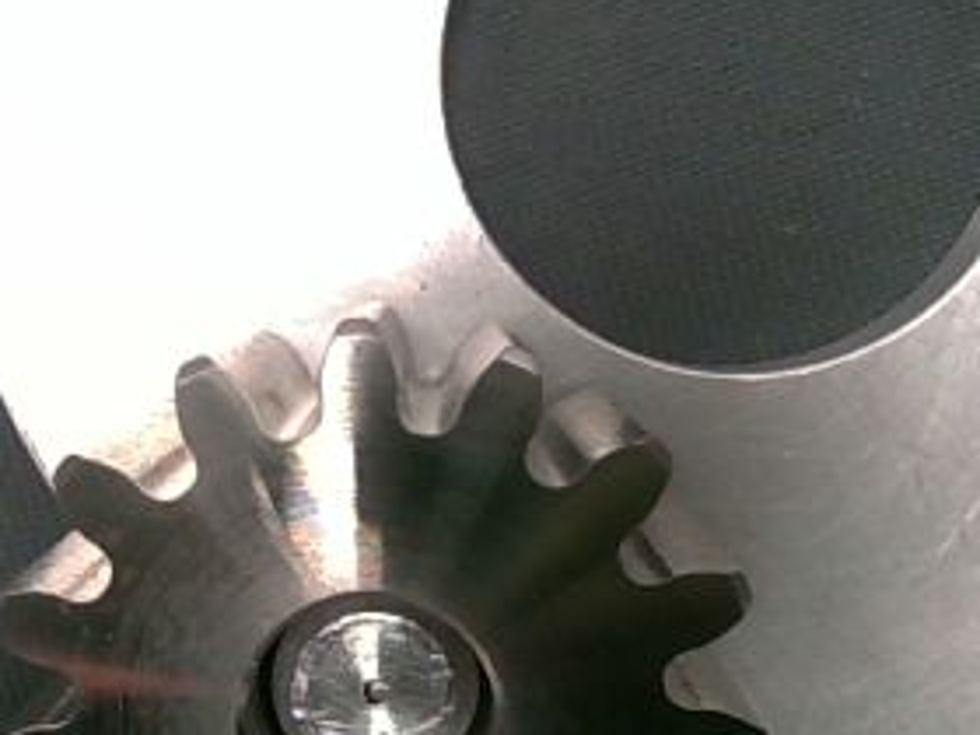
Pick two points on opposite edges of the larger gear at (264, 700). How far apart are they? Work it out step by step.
Actual size ≈ 4.1 cm
Opposite edges: (42, 706), (665, 690)
Apparent size = √((665 − 42)² + (706 − 690)²) = 623 px
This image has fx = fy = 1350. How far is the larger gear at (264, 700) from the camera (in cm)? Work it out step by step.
Depth = focal length × actual size / apparent size = 1350 × 4.1 / 623 = 8.9 cm
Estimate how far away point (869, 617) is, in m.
0.119
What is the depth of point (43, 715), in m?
0.088
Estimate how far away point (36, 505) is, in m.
0.122
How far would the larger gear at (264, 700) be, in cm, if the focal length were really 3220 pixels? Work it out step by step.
Depth = focal length × actual size / apparent size = 3220 × 4.1 / 623 = 21.2 cm
